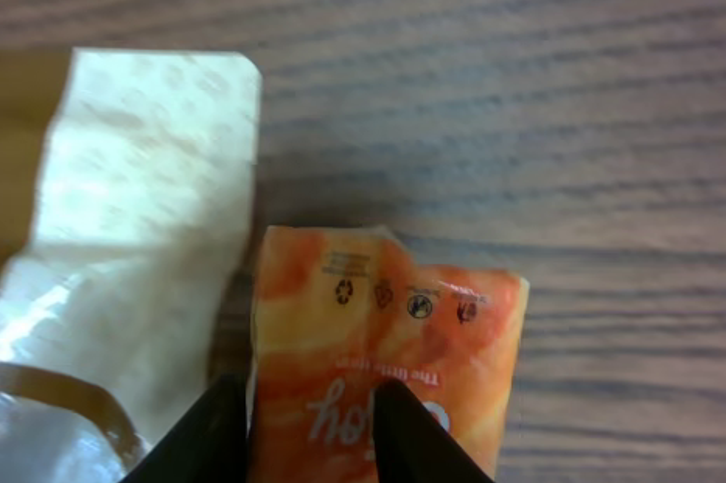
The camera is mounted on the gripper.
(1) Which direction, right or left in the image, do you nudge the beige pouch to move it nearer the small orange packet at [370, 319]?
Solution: right
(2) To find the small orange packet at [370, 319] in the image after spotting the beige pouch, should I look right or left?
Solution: right
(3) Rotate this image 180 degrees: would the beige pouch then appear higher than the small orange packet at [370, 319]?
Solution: no
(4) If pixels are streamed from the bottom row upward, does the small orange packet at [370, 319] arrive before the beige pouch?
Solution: yes
